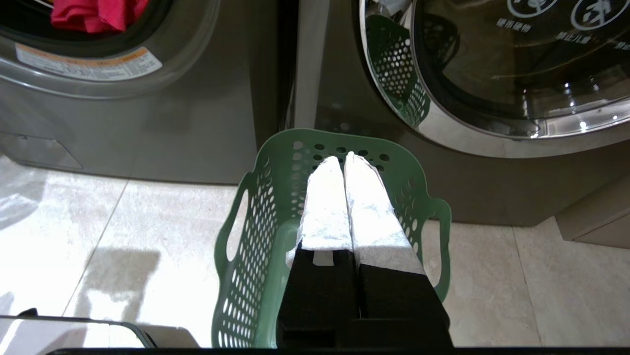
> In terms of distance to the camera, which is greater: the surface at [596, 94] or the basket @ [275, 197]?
the basket @ [275, 197]
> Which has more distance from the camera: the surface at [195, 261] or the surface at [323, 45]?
the surface at [195, 261]
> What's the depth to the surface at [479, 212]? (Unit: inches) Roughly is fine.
30 in
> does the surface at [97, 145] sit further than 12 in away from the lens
yes
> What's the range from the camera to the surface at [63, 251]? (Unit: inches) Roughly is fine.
27 in
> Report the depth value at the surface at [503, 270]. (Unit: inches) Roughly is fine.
30 in
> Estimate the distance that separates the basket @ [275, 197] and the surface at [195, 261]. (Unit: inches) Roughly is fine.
10 in
